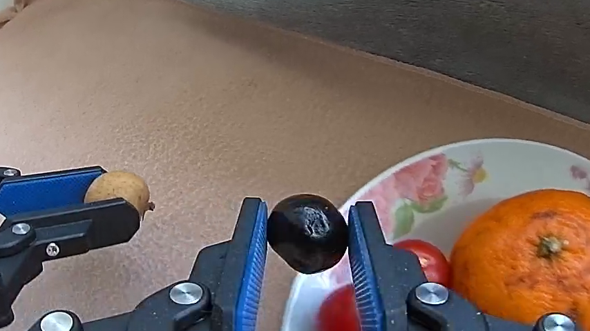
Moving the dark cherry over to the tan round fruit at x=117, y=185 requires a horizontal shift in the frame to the left.
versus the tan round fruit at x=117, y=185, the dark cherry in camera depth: closer
